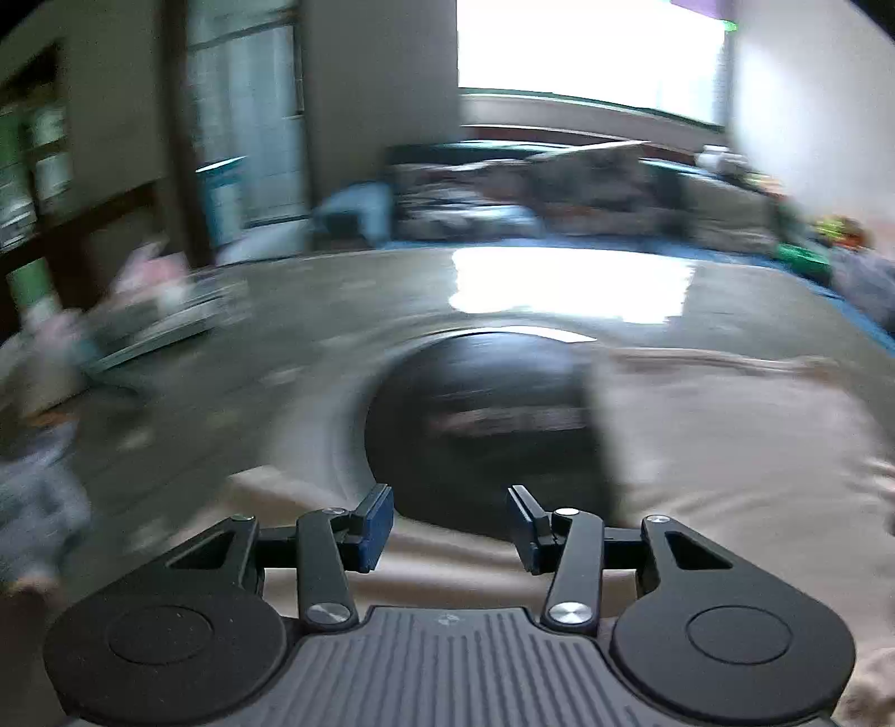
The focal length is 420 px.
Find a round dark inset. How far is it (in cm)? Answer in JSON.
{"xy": [476, 415], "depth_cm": 27.3}
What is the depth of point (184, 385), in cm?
29.7
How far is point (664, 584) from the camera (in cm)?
6.3
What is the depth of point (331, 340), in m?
0.348
